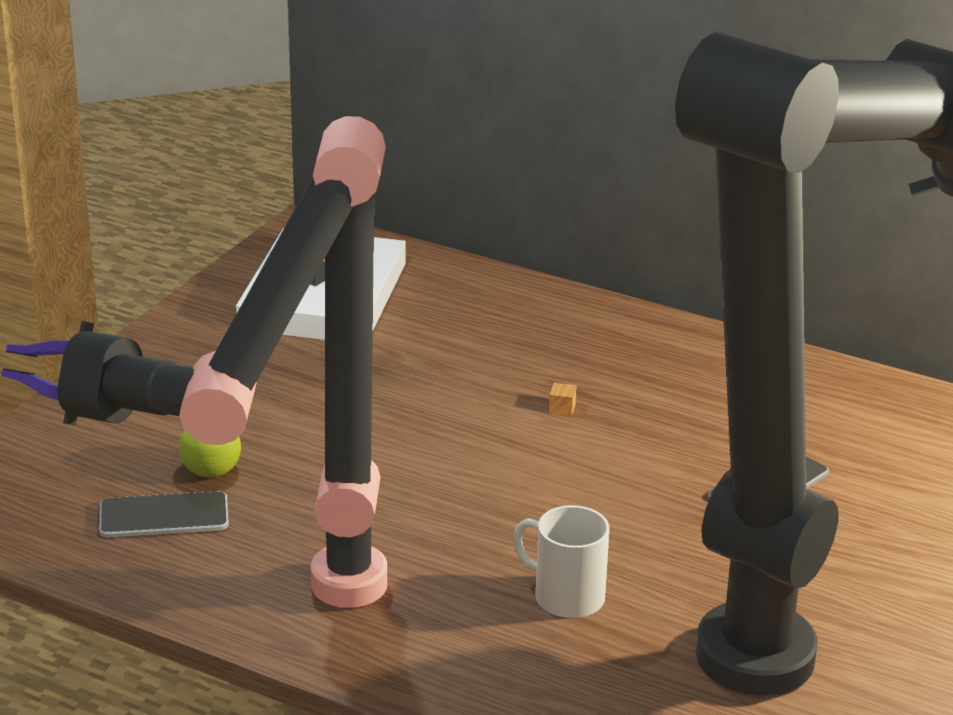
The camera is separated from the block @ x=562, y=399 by 8.8 ft.
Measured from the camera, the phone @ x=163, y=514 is 8.2 ft away.
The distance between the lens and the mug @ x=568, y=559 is 7.6 ft.
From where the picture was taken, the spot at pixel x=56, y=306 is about 12.6 ft away.
